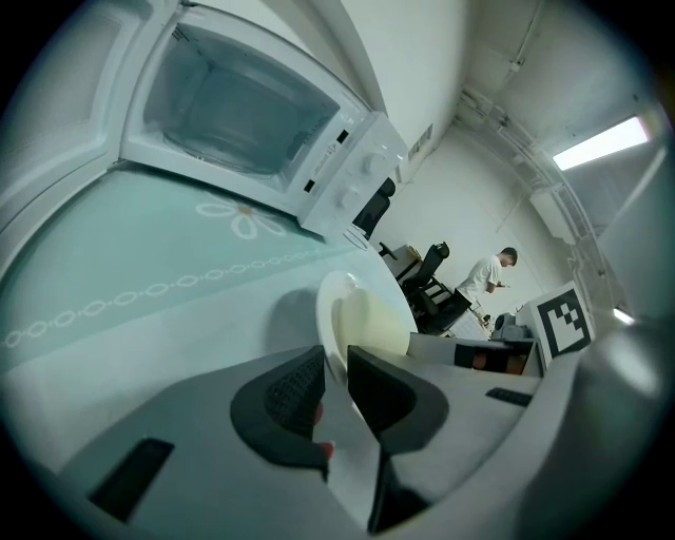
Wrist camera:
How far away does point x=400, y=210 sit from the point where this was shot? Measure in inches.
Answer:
99.6 in.
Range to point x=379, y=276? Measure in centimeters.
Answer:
41.4 cm.
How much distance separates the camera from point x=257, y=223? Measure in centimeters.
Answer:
24.2 cm.
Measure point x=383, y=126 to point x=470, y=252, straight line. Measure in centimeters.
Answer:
283.5 cm.
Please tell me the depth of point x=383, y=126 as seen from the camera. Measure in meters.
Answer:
0.196 m.
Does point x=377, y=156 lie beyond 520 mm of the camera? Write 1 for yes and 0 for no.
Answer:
0
